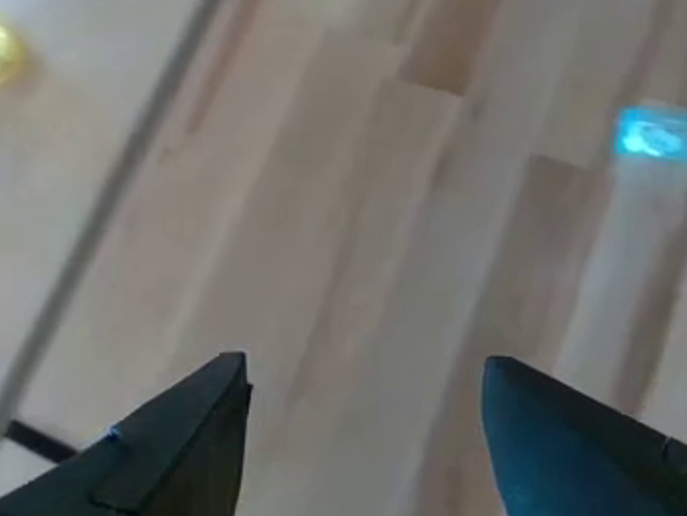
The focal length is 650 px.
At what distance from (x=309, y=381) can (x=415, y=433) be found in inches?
2.25

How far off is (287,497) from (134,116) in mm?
194

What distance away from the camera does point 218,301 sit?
33.8 centimetres

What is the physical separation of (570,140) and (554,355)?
114mm

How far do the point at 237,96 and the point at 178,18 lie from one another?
0.16 m

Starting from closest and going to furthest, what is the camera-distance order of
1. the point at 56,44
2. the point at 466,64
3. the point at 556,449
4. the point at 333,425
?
the point at 556,449 < the point at 56,44 < the point at 333,425 < the point at 466,64

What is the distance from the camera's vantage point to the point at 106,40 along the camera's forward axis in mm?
213

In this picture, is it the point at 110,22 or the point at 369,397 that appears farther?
the point at 369,397

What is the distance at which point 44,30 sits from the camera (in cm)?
21.7

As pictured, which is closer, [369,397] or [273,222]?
[369,397]

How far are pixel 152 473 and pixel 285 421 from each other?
0.26m

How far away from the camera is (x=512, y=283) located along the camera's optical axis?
0.32m

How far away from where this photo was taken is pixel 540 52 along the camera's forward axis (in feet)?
1.18

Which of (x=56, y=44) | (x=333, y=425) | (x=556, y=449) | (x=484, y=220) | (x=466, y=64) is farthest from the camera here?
(x=466, y=64)

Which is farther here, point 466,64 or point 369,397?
point 466,64

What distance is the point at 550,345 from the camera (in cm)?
31.3

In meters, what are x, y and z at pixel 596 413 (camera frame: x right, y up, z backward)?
(0.032, -0.020, -0.084)

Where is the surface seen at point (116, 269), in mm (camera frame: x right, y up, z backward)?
(-125, -7, -350)

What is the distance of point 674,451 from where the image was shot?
7.3cm

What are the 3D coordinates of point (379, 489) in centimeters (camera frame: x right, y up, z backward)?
(1.7, -10.9, -30.3)

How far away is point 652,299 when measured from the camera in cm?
31.4

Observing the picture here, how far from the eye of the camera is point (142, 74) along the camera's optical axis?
20.8 cm
